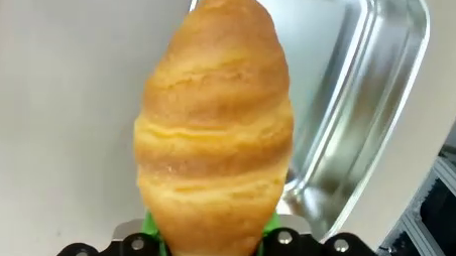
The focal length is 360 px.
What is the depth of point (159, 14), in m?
0.212
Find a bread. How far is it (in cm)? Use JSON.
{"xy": [213, 131], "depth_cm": 10.6}
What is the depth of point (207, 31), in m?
0.108
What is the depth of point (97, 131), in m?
0.244
